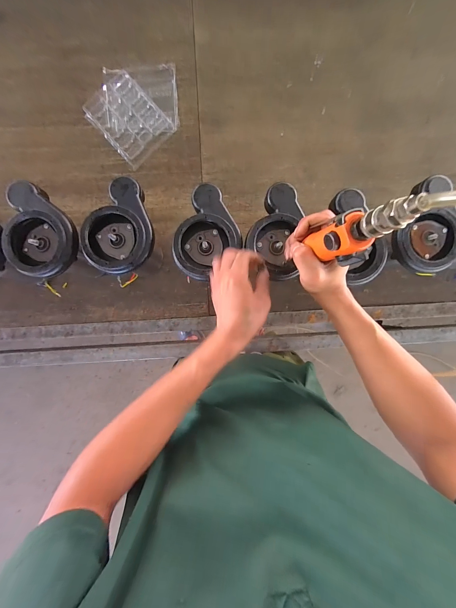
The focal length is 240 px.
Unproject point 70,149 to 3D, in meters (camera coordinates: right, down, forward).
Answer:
(-0.390, -0.384, 0.594)

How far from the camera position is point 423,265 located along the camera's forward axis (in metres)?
0.435

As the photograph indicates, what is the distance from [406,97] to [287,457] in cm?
87.8

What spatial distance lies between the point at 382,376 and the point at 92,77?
36.61 inches

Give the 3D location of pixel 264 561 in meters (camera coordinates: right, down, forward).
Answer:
(0.027, 0.188, 0.178)

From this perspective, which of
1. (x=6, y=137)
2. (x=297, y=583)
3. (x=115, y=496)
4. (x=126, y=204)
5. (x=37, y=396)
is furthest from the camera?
(x=37, y=396)

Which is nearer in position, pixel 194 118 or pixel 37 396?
pixel 194 118

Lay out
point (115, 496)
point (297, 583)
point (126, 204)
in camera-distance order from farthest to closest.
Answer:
1. point (126, 204)
2. point (115, 496)
3. point (297, 583)

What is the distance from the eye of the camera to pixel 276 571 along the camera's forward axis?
17.3 cm

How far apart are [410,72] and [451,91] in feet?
0.381

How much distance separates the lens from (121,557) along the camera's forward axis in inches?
7.82

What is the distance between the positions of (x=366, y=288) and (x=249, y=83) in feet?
1.975

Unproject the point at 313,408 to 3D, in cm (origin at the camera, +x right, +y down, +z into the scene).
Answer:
(11.7, 14.4, 33.3)

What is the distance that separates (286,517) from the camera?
200mm

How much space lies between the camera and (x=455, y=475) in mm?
274

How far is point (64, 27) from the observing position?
2.014 feet

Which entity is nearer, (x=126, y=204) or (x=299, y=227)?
(x=299, y=227)

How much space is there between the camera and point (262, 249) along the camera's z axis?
44.1 cm

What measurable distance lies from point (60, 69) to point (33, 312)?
62.7cm

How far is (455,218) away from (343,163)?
11.70 inches

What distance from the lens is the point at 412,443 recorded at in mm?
309

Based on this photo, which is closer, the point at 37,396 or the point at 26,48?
the point at 26,48

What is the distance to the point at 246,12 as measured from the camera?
0.608 m
